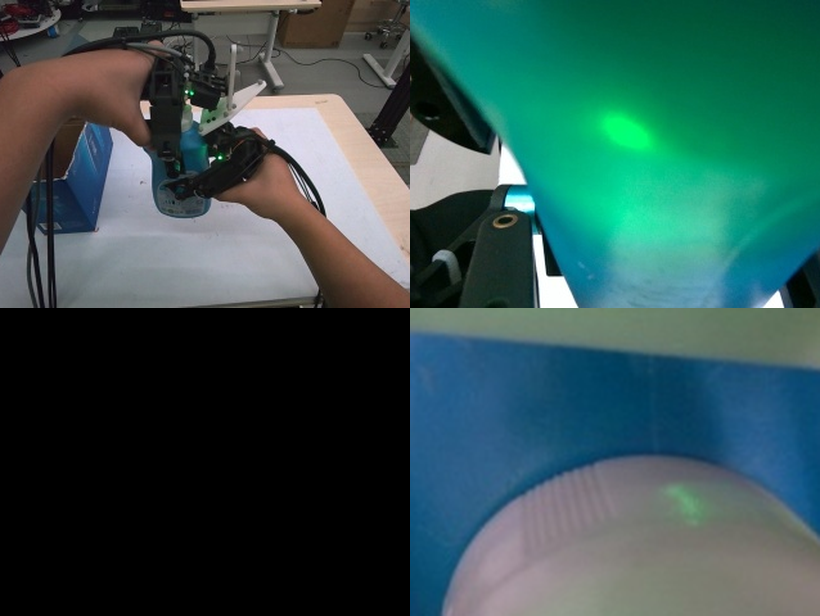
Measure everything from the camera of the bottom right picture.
Operator: Distance of the white cap at (677, 599) from the lens?
Robot: Approx. 5.8 cm.
Operator: Could you estimate how far the surface at (689, 522) is from the camera?
Robot: Approx. 6.7 cm.
Operator: What's the distance to the surface at (754, 378) from the camera position?
Robot: Approx. 8.4 cm.
Operator: I'd like the distance from the camera to the surface at (418, 545).
Robot: Approx. 7.8 cm.
Operator: Give me the range from the camera to the surface at (426, 346).
Robot: Approx. 7.9 cm.
Operator: Find the distance between the surface at (689, 522) and the surface at (418, 545).
Robot: Approx. 4.0 cm.
Operator: Let me check the distance from the white cap at (677, 599) to the surface at (485, 453).
Robot: Approx. 3.3 cm.
Operator: How far back from the lens is the surface at (615, 398)?
Robot: Approx. 7.8 cm.
